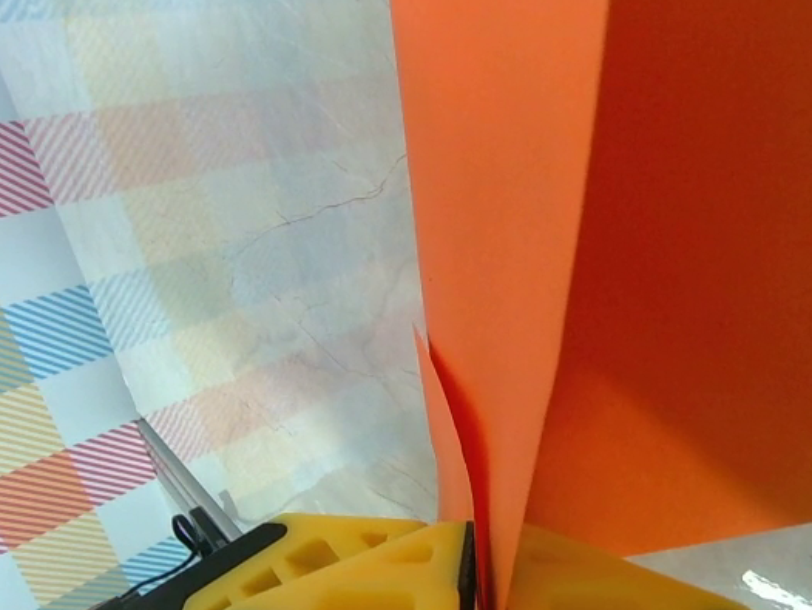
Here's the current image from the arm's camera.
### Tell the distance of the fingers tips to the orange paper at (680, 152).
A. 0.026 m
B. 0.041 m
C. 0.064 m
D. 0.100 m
C

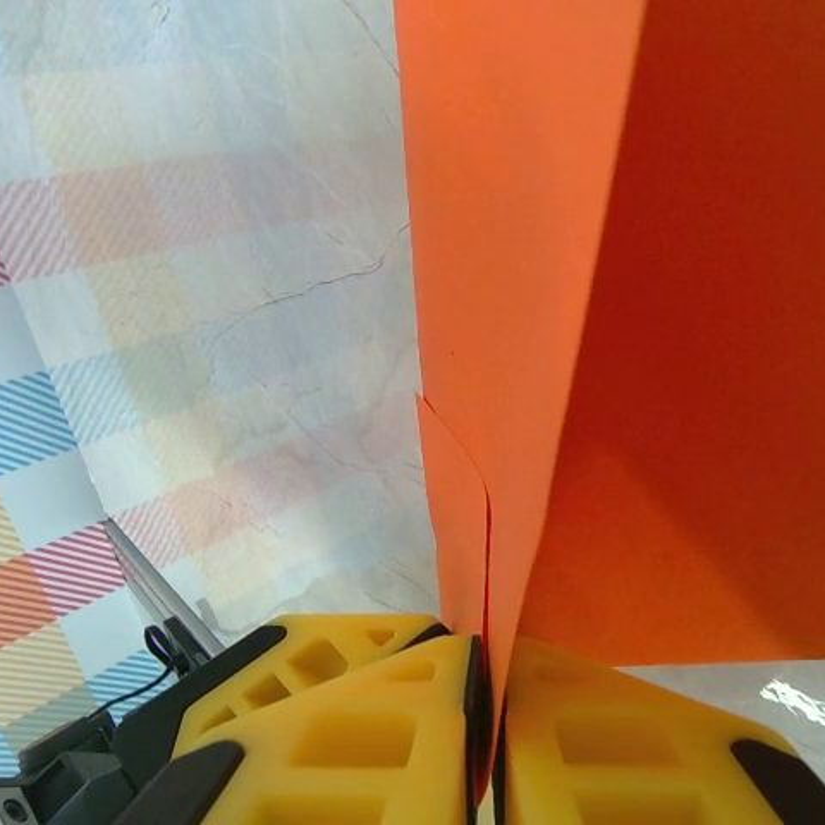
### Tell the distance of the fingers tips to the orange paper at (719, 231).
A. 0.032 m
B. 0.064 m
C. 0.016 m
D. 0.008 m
B

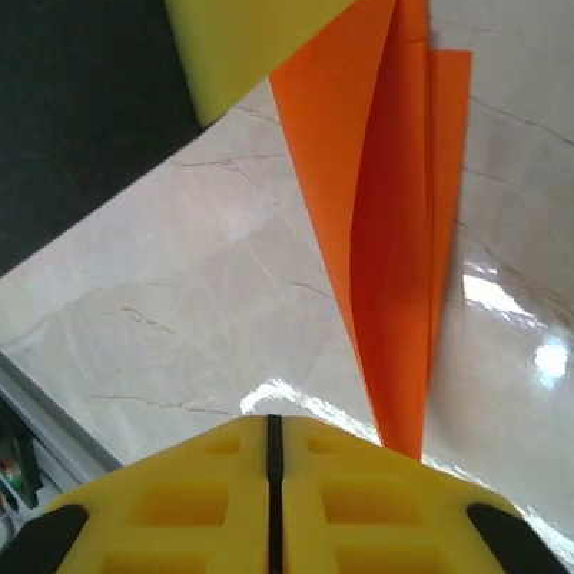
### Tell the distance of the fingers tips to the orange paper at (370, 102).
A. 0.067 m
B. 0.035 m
A

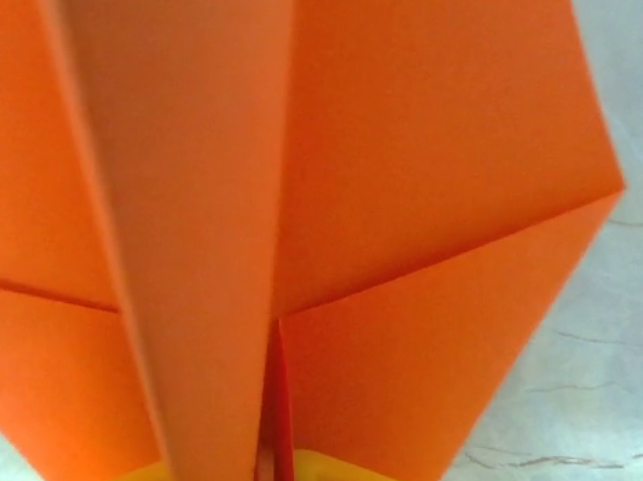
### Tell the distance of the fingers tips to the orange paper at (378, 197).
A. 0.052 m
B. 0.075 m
A

